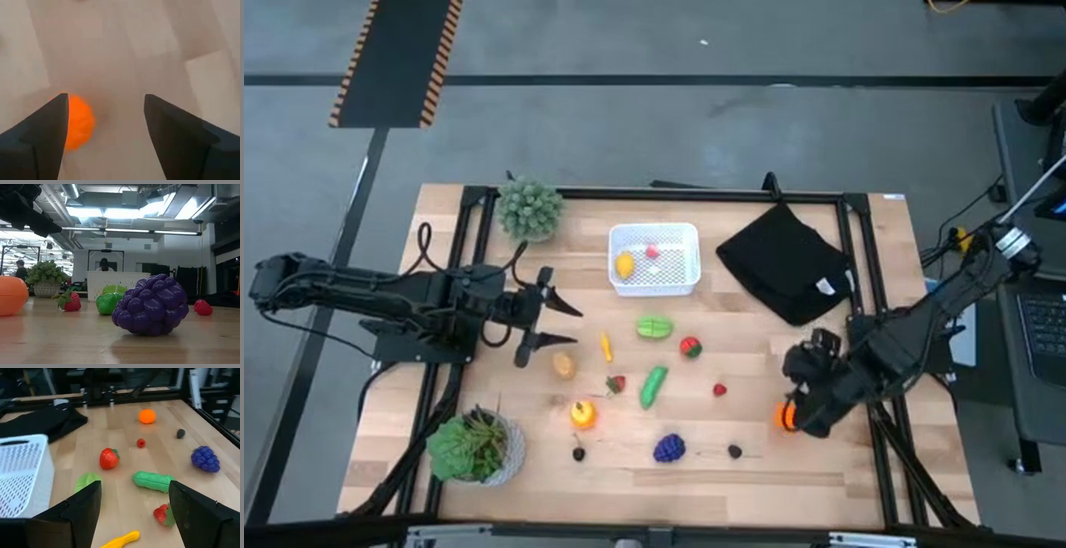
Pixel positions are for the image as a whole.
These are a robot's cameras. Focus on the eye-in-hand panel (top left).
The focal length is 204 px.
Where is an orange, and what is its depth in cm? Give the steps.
Location: (78, 121)
Endpoints: (79, 147), (82, 98)
Size in pixels = sqrt((82 - 79)^2 + (147 - 98)^2) = 49 px
True size: about 4.5 cm
Depth = focal length * true size / size in pixels = 204 * 4.5 / 49 = 18.7 cm
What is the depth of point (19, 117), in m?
0.22
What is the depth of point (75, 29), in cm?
21.9
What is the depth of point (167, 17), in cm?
21.2
